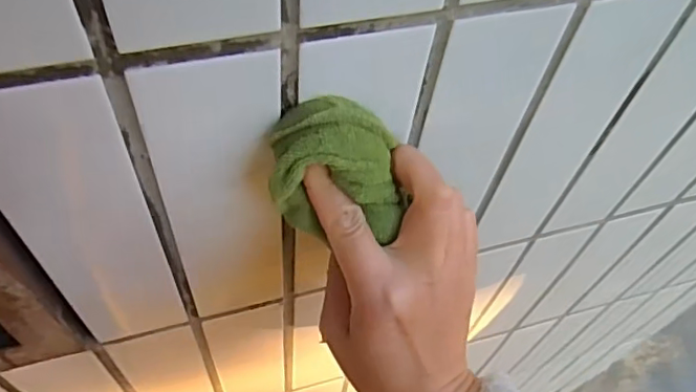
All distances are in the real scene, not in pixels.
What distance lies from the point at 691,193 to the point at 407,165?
337 mm

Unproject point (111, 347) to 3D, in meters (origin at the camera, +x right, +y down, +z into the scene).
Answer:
(-0.168, 0.108, 0.437)

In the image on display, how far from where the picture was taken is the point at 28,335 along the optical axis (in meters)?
0.365

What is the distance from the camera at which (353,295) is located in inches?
11.52

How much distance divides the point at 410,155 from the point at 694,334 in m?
1.679

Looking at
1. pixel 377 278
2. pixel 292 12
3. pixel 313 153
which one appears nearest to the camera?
pixel 292 12

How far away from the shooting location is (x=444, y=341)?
306mm

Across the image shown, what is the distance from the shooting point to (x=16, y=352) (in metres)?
0.381

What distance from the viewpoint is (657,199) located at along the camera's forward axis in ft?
1.674

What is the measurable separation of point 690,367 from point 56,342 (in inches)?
65.07

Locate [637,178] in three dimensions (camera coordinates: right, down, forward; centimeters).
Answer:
(21.3, -1.3, 45.2)

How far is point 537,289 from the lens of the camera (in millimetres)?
609

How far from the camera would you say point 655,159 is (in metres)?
0.435

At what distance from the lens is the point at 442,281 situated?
0.301 metres

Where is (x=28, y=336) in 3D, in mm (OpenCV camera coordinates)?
(-191, 84, 366)

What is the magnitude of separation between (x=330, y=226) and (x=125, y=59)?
0.116m

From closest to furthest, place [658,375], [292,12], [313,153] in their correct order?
[292,12], [313,153], [658,375]

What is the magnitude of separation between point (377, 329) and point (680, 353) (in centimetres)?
161.7

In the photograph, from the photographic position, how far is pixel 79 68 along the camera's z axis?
224mm

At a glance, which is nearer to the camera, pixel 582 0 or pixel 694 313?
pixel 582 0

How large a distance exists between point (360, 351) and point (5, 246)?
0.177 meters

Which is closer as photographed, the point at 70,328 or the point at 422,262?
the point at 422,262

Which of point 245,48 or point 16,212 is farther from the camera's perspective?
point 16,212
